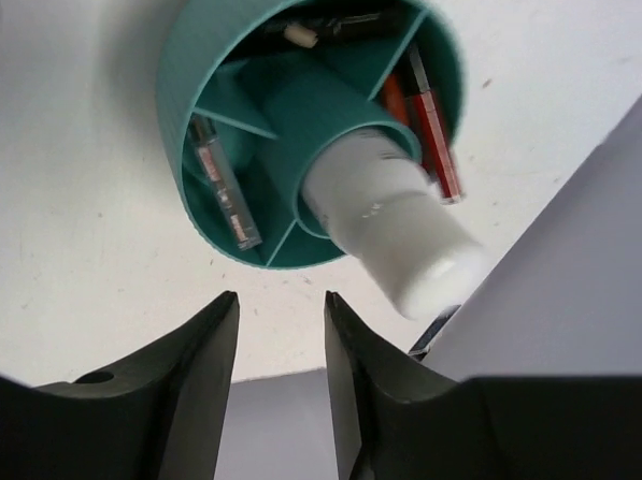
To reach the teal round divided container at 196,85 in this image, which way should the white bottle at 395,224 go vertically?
up
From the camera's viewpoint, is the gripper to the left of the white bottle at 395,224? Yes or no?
yes
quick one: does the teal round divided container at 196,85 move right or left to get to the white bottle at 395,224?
right
